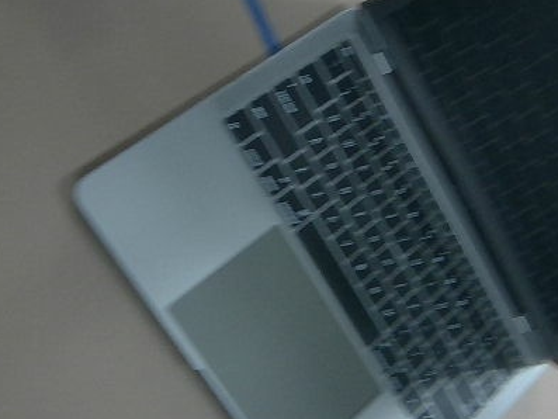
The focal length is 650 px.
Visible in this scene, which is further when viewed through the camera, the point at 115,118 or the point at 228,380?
the point at 228,380

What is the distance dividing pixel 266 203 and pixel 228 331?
79mm

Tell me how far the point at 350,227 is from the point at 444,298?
93 millimetres

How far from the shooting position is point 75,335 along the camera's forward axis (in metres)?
0.359

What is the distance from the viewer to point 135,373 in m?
0.374

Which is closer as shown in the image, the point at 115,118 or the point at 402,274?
the point at 115,118

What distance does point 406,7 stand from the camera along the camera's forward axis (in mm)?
367

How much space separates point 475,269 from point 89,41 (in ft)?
0.984

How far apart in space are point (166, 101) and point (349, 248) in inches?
5.85

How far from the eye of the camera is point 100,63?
355 millimetres

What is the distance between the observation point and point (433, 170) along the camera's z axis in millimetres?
447

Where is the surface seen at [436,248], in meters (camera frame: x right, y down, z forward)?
(0.109, 0.027, 0.452)

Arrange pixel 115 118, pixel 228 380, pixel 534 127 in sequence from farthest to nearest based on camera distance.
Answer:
pixel 228 380
pixel 115 118
pixel 534 127

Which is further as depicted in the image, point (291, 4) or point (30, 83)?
point (291, 4)

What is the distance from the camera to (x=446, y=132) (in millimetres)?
417

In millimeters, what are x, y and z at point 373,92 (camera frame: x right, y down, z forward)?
(62, -77, 424)

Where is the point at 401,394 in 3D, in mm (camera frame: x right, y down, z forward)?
(83, 125, 446)

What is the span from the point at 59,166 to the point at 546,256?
11.59 inches

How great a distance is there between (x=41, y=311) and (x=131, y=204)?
0.238 feet

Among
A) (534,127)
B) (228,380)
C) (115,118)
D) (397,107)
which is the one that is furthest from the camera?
(397,107)

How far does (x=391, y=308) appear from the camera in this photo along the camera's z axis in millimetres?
439

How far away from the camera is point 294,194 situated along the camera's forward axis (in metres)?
0.405

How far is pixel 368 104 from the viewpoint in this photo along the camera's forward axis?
423 millimetres
